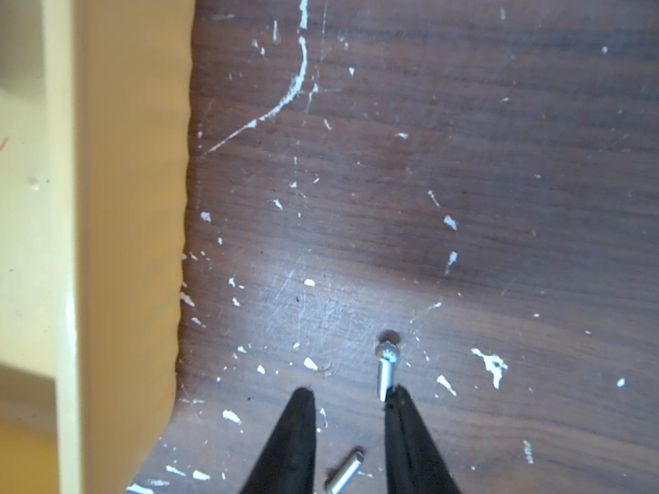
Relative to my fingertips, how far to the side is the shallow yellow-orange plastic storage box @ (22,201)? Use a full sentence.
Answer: The side-to-side move that centers the gripper on the shallow yellow-orange plastic storage box @ (22,201) is 13.7 cm to the left.
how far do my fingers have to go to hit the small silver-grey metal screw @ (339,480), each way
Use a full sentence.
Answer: Relative to the jaws and in their own frame, the small silver-grey metal screw @ (339,480) is 0.3 cm to the left, 8.3 cm down and 2.8 cm forward.
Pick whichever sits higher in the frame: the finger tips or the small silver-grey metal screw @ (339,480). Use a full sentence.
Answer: The finger tips are higher in the frame.
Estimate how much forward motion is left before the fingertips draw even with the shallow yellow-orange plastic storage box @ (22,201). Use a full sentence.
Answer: In the pointing direction, the distance still to close between the jaws and the shallow yellow-orange plastic storage box @ (22,201) is 7.0 cm.
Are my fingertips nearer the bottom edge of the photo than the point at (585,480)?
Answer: No.
